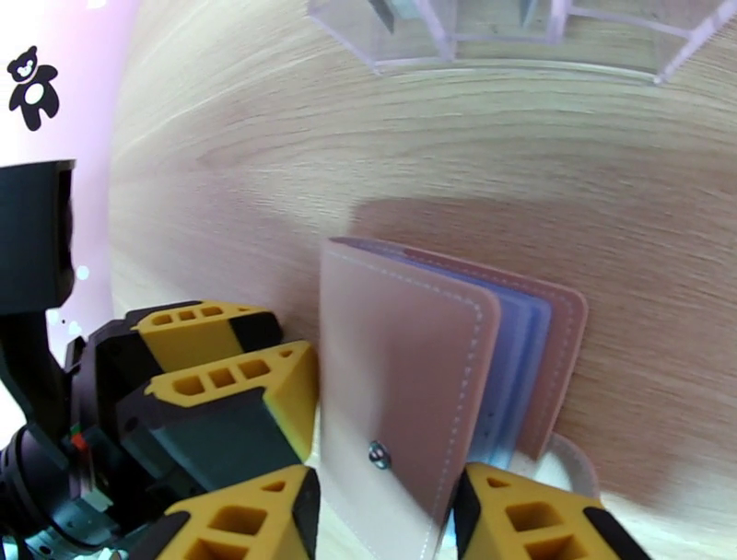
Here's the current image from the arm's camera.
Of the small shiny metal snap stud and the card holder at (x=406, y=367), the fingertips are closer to the small shiny metal snap stud.
